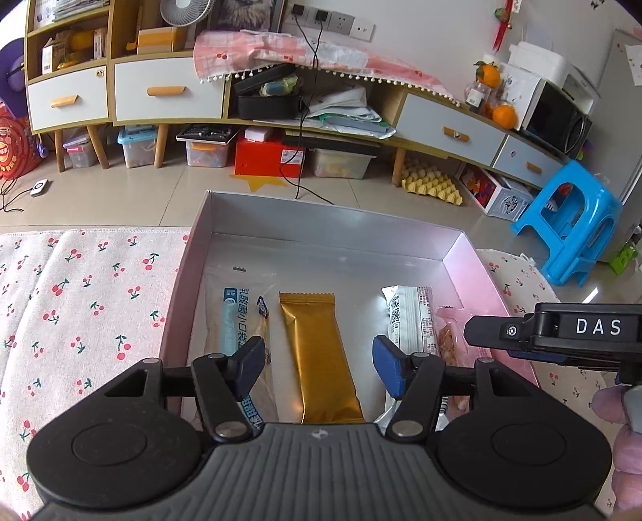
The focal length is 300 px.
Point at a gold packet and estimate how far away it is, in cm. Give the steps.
Position in the image: (319, 361)
Opposite edges: (293, 362), (345, 353)
Size in the image = √((345 - 293)² + (362 - 353)²) = 53 px
True size ≈ 3.4 cm
Distance = focal length · true size / size in the image = 300 · 3.4 / 53 = 19.2 cm
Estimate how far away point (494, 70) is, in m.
0.80
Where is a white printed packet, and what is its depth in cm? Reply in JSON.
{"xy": [413, 321], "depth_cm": 19.5}
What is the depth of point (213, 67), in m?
0.64
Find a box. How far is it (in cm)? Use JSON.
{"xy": [321, 225], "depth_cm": 25.8}
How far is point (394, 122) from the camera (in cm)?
85.7
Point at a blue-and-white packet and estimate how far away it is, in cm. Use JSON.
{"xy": [237, 317], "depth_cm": 17.2}
